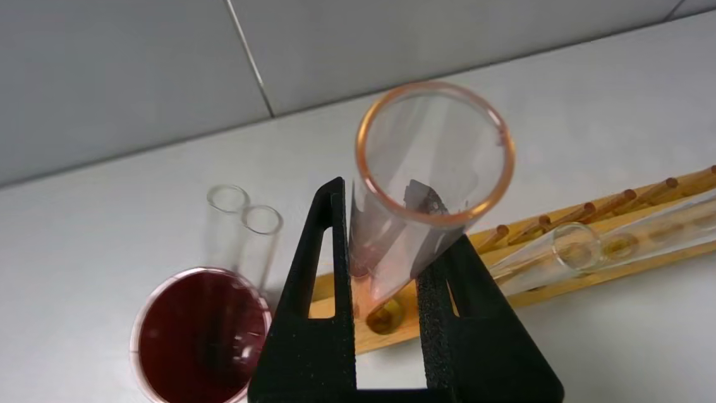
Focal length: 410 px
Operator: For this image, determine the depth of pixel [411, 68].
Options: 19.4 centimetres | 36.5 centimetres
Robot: 36.5 centimetres
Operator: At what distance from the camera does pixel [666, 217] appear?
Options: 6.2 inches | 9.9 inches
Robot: 9.9 inches
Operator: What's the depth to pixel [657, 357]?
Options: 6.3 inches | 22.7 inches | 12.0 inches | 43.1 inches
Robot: 12.0 inches
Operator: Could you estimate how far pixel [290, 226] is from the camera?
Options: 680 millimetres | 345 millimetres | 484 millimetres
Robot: 345 millimetres
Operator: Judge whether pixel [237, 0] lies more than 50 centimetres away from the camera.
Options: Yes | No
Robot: No
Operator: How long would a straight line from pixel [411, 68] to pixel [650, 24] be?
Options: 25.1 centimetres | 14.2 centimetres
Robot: 25.1 centimetres
